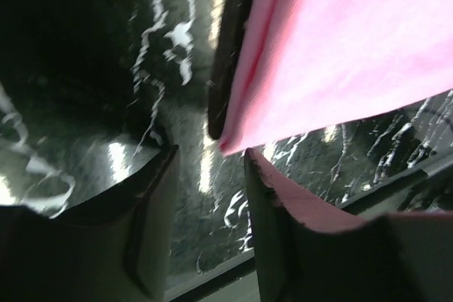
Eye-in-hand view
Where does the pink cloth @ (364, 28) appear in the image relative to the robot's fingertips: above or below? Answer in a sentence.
In the image, the pink cloth @ (364, 28) is above the robot's fingertips.

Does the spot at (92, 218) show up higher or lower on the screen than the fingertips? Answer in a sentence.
In the 2D image, the spot at (92, 218) appears lower than the fingertips.

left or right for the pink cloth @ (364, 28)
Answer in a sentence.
Aligning the TCP with the pink cloth @ (364, 28) requires a shift to the right.

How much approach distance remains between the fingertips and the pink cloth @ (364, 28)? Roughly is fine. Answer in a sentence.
Along where the gripper points, the separation between its tips and the pink cloth @ (364, 28) is 4cm.

